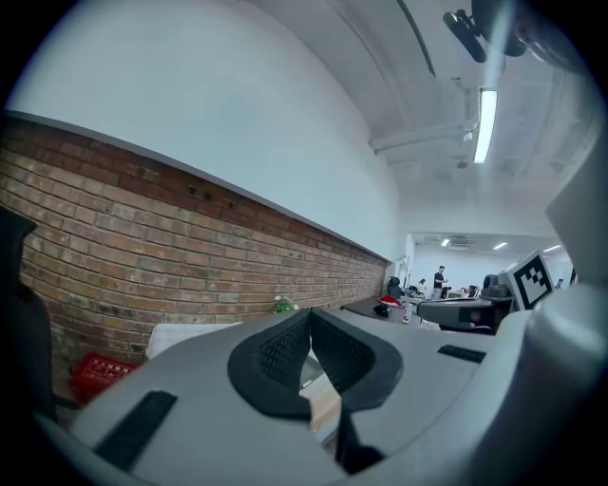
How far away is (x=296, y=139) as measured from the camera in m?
0.748

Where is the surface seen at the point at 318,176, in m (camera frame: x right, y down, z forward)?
(0.082, -0.434, 0.901)

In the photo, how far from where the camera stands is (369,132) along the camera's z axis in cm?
161.0

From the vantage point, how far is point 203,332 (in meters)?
0.507

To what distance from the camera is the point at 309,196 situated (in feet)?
2.773

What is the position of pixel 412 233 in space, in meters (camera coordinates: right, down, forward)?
(2.418, -0.171, 2.838)

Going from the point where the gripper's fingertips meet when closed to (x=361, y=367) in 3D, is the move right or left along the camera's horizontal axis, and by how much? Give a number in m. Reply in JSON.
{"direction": "right", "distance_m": 0.021}

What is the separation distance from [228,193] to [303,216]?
424 mm

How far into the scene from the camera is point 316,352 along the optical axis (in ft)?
0.315

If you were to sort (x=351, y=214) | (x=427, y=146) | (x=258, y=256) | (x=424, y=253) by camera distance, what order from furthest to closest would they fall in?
(x=424, y=253) > (x=427, y=146) > (x=351, y=214) > (x=258, y=256)

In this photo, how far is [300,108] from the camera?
74.8 cm

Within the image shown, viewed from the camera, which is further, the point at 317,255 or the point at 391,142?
the point at 391,142

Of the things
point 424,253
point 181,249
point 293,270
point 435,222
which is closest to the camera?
point 181,249

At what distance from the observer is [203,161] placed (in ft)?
1.419

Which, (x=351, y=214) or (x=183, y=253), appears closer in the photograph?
(x=183, y=253)

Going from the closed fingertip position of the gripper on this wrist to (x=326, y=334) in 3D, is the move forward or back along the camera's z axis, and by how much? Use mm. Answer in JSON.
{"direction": "back", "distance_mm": 21}

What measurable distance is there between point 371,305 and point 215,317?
69.19 inches

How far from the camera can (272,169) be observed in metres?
0.652

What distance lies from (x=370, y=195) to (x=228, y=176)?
1558 mm

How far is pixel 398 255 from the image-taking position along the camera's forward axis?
9.137 feet

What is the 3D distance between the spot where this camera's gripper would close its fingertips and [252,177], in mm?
630

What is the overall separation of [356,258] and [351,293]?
443 mm

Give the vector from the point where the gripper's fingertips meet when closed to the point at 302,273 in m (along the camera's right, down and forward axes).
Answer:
(-0.036, 0.185, 0.927)

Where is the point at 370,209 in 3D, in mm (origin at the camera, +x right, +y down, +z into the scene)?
(766, -383, 1602)

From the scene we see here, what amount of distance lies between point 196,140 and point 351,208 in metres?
1.167

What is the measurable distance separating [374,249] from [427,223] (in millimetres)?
1958

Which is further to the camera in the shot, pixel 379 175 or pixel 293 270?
pixel 379 175
